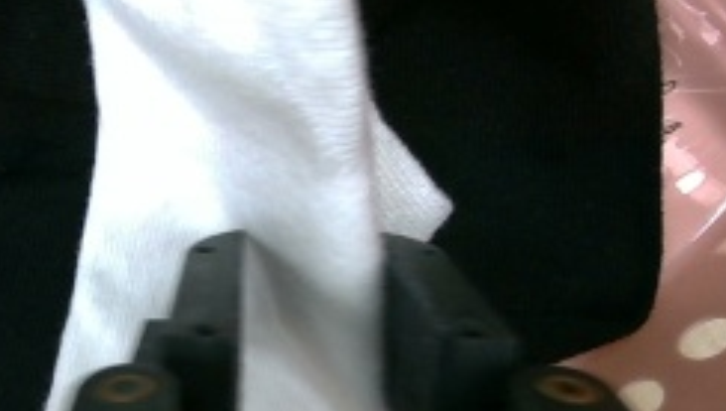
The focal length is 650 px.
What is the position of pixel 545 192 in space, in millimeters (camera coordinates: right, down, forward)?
(32, -2, 122)

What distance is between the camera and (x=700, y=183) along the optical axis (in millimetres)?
134

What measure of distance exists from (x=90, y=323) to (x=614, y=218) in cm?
9.2

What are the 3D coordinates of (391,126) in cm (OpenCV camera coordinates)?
(0.4, -1.4, 11.7)

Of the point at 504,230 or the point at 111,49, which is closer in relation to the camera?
the point at 111,49

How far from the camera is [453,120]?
0.120m

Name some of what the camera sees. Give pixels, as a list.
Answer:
- white sock [221, 67]

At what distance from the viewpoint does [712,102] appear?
13.2cm

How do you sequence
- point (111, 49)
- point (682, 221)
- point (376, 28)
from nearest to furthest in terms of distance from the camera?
point (111, 49), point (376, 28), point (682, 221)

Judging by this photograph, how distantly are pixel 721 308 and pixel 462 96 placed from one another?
5.6cm

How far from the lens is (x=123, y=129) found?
88 mm

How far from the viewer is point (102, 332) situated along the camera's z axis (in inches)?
3.45

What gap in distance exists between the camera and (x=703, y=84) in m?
0.132

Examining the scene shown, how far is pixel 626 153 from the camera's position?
0.394ft

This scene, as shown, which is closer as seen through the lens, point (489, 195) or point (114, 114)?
point (114, 114)

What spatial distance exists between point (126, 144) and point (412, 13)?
0.175ft

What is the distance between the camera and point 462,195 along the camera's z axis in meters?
0.122
